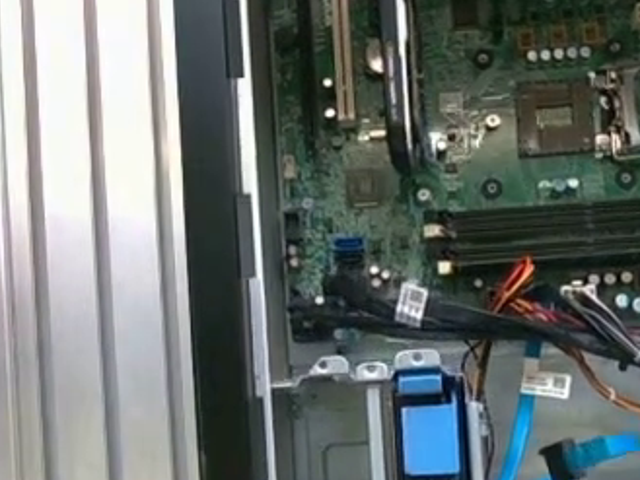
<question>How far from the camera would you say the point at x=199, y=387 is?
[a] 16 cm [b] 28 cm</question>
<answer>[b] 28 cm</answer>
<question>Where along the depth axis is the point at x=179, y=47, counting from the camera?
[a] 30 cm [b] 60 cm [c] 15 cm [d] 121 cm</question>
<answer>[a] 30 cm</answer>
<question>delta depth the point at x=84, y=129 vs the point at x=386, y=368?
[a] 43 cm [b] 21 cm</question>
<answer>[b] 21 cm</answer>
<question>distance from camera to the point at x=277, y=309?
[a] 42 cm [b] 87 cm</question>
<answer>[a] 42 cm</answer>
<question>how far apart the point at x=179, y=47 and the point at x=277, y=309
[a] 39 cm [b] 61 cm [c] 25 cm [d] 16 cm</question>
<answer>[d] 16 cm</answer>
